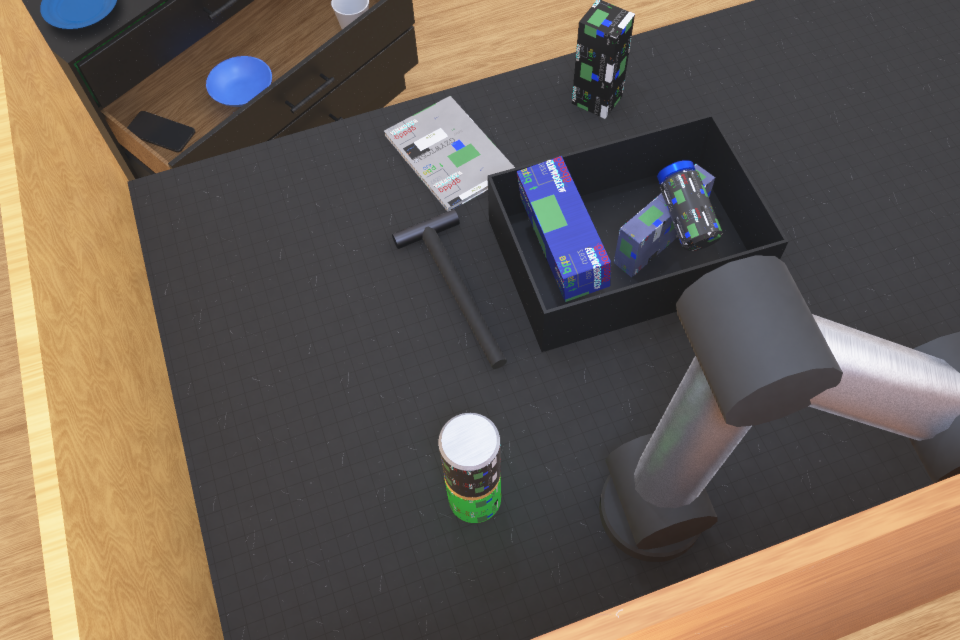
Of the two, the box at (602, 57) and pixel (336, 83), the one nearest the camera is the box at (602, 57).
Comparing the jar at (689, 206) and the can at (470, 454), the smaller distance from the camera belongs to the can.
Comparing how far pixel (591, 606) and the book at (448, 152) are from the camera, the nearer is pixel (591, 606).
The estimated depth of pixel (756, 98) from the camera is 1.6 metres.
